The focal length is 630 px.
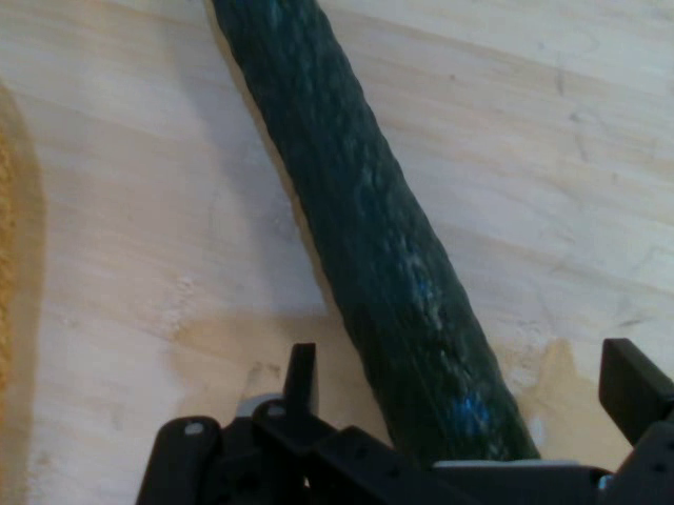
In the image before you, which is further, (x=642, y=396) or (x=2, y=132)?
(x=2, y=132)

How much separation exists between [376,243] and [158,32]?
5.39 inches

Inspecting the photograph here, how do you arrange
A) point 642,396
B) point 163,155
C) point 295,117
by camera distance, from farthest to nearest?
point 163,155, point 295,117, point 642,396

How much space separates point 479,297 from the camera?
22.9 centimetres

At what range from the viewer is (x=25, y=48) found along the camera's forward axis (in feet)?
0.862

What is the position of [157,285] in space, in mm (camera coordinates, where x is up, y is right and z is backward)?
(-12, -67, -237)

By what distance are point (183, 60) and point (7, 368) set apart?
5.33 inches

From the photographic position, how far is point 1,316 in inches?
9.16

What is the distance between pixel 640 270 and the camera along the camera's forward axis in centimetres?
23.0

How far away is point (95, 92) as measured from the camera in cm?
25.7

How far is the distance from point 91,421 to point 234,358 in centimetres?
5.4

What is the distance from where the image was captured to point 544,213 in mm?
236

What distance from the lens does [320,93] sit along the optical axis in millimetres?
219

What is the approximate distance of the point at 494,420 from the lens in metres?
0.184

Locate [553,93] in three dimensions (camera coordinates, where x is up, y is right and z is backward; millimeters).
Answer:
(62, 83, -247)

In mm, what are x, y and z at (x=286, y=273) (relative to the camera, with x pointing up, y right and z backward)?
(-7, -19, -237)

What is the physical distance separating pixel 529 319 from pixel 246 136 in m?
0.127

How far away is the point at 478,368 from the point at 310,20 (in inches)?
5.30

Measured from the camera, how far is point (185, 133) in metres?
0.252

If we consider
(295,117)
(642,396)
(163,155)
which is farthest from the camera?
(163,155)

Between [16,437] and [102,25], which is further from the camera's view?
[102,25]

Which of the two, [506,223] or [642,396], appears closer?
[642,396]

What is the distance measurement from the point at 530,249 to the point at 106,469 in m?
0.169
